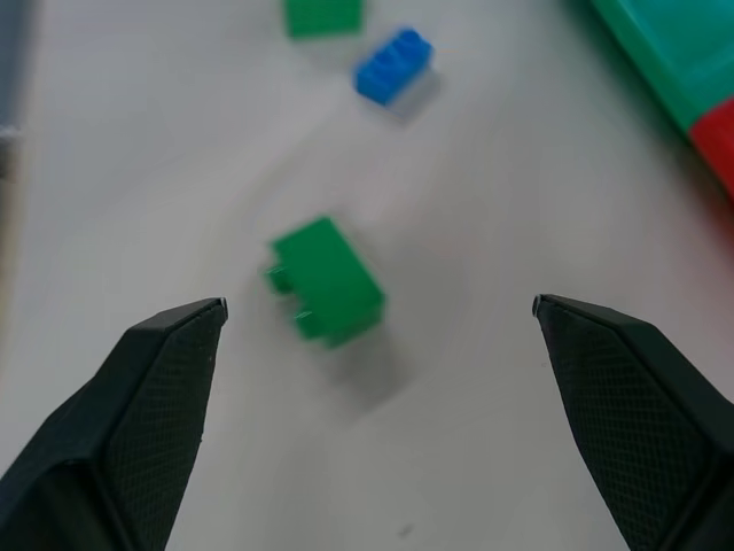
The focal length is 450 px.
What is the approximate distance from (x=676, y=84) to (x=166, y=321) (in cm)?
16.1

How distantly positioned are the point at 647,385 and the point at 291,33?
0.181 m

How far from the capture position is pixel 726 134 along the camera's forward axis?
12.6cm

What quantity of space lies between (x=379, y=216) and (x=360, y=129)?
0.130 ft

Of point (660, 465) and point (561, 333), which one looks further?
point (561, 333)

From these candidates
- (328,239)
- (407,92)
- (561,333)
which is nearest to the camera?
(561,333)

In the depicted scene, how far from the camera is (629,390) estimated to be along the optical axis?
0.069 meters

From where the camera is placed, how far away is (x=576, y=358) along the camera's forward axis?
0.279 ft

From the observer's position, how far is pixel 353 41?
19.0 centimetres

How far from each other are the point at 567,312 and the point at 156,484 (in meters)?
0.078

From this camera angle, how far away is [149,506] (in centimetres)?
6.4

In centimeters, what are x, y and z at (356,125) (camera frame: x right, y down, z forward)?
(-0.1, -5.6, 17.4)

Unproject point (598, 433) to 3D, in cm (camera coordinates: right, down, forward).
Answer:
(4.1, 2.8, 7.7)

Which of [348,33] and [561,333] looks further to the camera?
[348,33]

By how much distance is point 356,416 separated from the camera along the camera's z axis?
12.7cm

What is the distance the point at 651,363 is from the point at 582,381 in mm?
18

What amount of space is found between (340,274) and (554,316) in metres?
0.054

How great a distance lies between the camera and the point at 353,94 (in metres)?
0.179

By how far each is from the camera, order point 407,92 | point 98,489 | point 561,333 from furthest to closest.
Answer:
point 407,92
point 561,333
point 98,489

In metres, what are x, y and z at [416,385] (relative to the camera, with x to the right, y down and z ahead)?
(0.017, 0.032, 0.131)

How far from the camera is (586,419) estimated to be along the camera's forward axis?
0.081 m

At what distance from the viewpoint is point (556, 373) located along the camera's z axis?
0.308 feet

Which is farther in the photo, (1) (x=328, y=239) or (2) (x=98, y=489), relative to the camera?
(1) (x=328, y=239)
